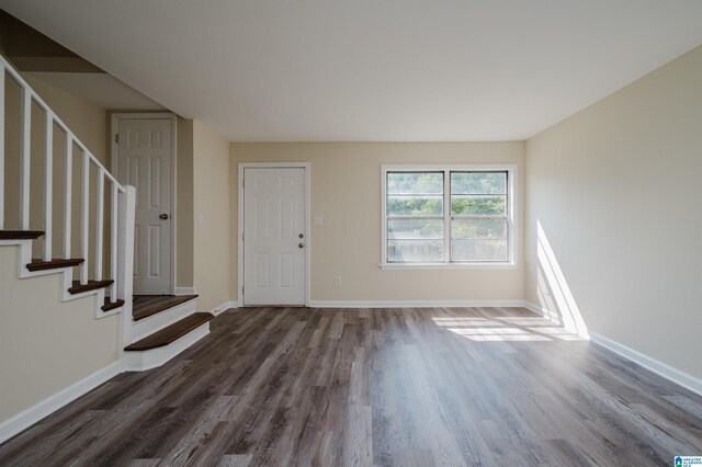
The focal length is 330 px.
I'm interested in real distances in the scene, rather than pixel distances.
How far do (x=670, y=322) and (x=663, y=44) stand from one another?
2.15m

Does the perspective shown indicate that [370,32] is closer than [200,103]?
Yes

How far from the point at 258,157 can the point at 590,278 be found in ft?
15.1

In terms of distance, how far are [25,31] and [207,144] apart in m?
1.89

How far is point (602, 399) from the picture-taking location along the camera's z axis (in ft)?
7.61

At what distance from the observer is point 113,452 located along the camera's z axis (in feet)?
5.75

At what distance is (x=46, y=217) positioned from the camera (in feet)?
7.11

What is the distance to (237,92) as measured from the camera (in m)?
3.28

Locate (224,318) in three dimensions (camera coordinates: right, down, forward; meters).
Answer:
(-1.70, 1.14, 4.44)

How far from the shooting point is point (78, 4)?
6.63ft

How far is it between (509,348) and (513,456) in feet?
5.81

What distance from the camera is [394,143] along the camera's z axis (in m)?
5.07

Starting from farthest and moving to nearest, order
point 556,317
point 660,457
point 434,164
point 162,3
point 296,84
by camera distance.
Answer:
1. point 434,164
2. point 556,317
3. point 296,84
4. point 162,3
5. point 660,457

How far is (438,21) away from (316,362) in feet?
9.17

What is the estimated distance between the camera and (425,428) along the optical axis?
77.1 inches

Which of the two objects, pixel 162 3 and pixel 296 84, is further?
pixel 296 84

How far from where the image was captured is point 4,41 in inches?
116

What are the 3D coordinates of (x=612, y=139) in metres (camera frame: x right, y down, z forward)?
(2.60, -0.93, 3.30)

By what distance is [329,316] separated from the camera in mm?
4551

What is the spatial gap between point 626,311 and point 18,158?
5995 millimetres

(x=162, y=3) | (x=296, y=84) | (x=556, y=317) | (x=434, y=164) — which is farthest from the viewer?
(x=434, y=164)

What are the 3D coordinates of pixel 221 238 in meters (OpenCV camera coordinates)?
(-1.89, 0.07, 4.82)

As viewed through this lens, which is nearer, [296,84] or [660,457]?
[660,457]
